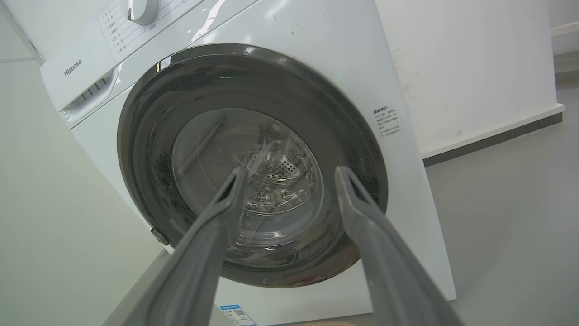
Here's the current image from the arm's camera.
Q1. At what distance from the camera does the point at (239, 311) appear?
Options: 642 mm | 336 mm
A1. 642 mm

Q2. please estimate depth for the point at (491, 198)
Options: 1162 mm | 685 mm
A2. 685 mm

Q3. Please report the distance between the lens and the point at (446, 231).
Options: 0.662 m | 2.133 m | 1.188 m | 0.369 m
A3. 0.662 m

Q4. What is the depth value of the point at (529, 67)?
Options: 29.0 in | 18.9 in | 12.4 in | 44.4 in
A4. 29.0 in

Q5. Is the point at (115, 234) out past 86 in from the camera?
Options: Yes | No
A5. No

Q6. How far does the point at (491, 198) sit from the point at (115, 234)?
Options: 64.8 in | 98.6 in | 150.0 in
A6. 64.8 in

